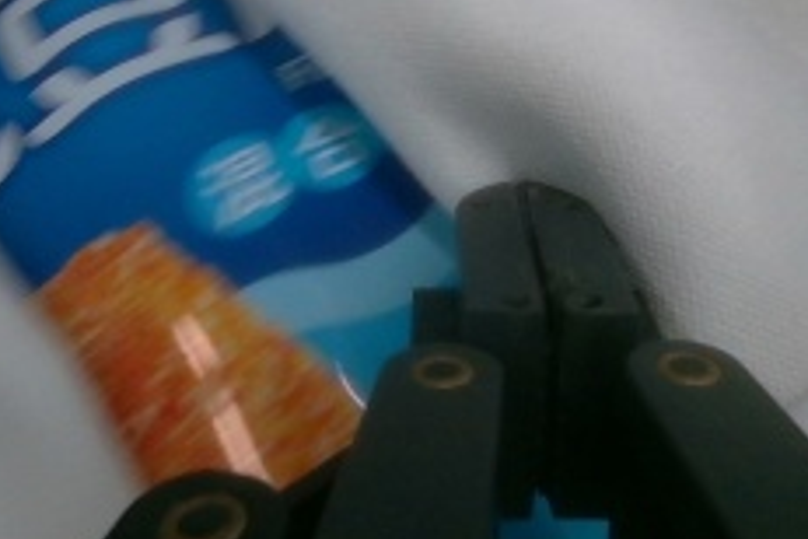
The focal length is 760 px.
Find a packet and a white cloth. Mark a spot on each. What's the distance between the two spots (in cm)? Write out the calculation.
Packet: pixel (215, 218), depth ≈ 11.8 cm
White cloth: pixel (771, 5), depth ≈ 10.0 cm
Offset across the image ≈ 8.4 cm
Depth offset = 11.8 − 10.0 = 1.8 cm
Total distance = √(offset across the image² + depth offset²) = √(8.4² + 1.8²) = 8.6 cm
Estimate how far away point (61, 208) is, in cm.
12.2
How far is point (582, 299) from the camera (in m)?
0.077
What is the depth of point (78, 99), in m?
0.128
